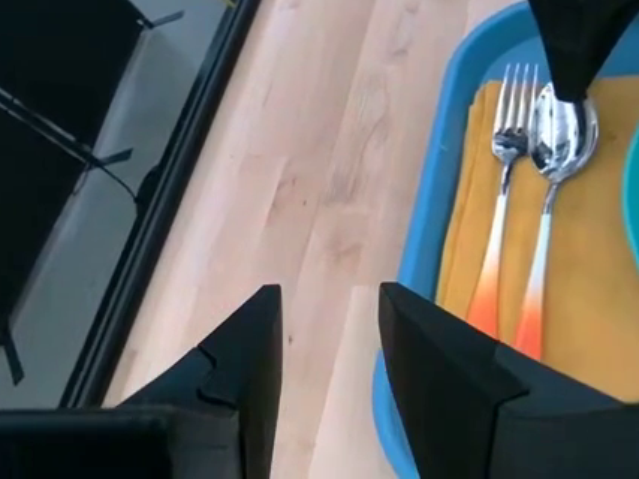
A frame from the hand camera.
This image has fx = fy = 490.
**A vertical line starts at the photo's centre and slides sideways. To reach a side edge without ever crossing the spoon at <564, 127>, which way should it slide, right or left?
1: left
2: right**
1

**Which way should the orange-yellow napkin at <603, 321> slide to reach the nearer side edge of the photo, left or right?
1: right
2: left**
1

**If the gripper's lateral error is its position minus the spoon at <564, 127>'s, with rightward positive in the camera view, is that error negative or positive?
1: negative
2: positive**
1

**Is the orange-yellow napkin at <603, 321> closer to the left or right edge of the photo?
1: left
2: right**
2

